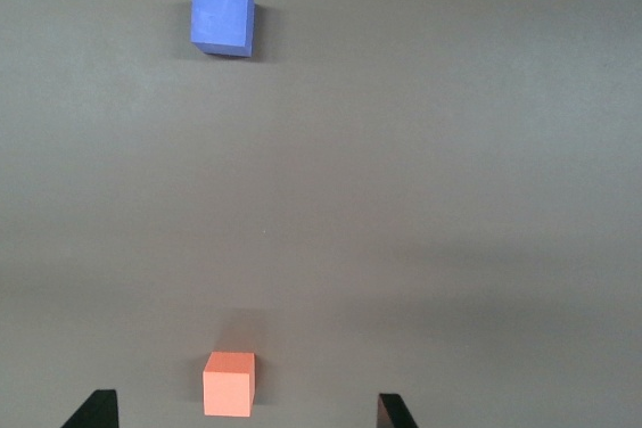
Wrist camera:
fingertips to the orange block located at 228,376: 429 mm
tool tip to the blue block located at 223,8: 435 mm
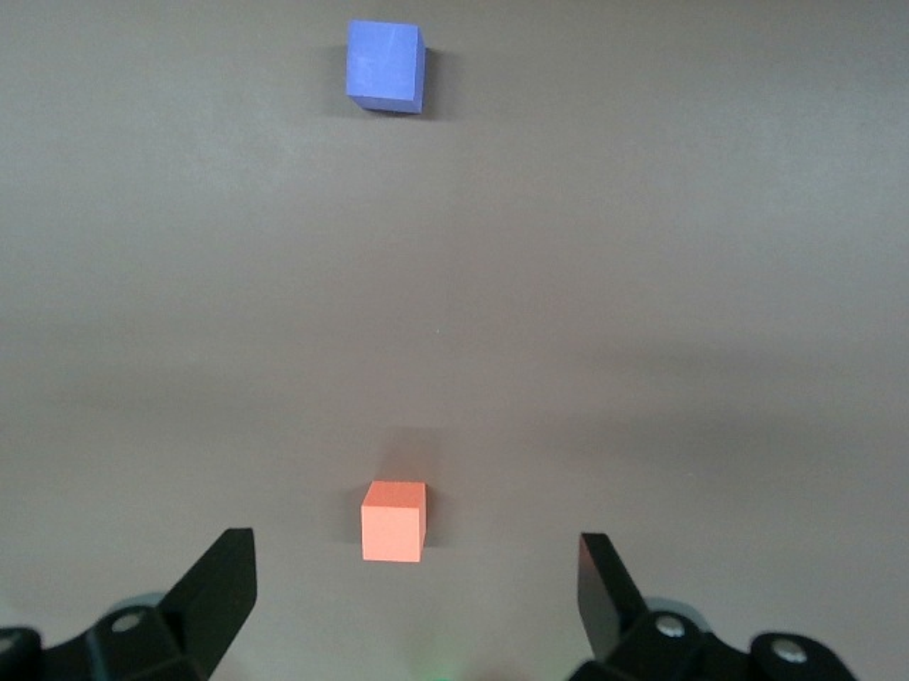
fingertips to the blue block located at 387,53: 435 mm
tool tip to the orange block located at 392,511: 430 mm
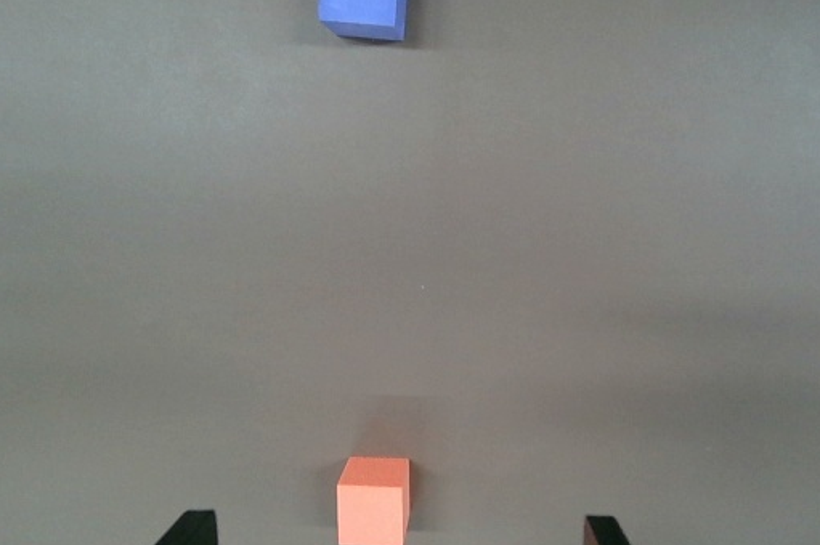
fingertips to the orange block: 428 mm
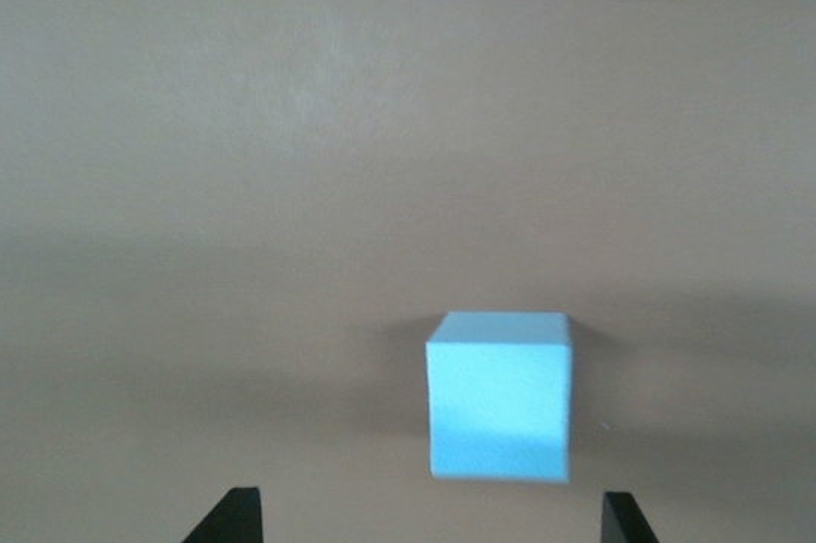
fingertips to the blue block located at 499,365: 78 mm
